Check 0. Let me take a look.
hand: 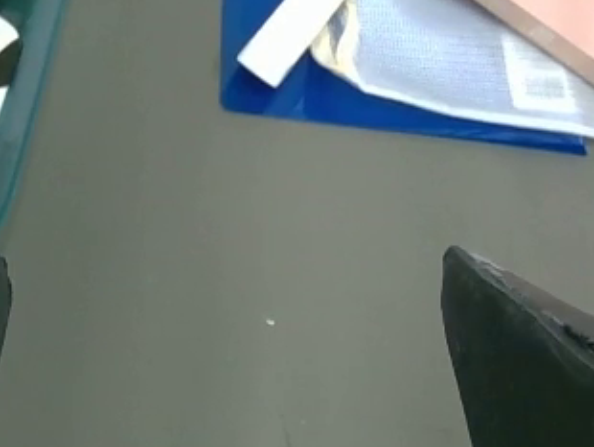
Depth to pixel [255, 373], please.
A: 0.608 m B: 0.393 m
B
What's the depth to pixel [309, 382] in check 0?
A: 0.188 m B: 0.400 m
B
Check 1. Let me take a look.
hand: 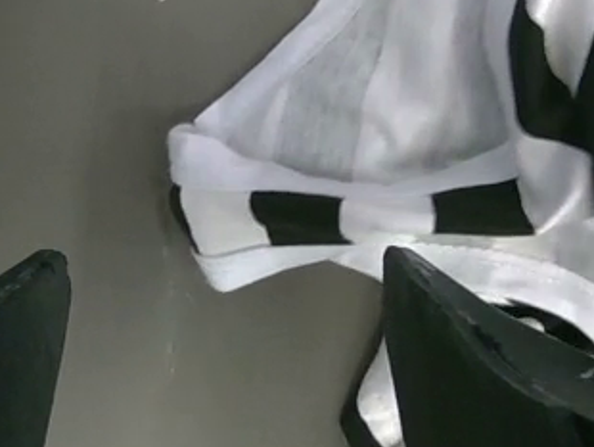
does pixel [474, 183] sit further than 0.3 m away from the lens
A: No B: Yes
A
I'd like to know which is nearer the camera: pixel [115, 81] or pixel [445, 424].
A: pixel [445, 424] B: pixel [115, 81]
A
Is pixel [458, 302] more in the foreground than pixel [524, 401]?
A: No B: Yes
A
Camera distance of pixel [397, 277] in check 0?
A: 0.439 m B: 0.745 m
A
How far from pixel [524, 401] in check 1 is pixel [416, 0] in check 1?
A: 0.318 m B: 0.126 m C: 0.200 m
B
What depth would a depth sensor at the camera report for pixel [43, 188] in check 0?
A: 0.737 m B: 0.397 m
B
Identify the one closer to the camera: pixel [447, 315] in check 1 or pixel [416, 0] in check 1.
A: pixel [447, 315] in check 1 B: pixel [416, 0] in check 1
A
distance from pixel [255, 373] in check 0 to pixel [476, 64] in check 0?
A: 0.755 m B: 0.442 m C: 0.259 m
C
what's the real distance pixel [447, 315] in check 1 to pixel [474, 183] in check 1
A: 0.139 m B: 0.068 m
B
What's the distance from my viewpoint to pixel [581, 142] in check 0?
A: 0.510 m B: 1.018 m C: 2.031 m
A
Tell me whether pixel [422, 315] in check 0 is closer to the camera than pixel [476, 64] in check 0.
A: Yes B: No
A
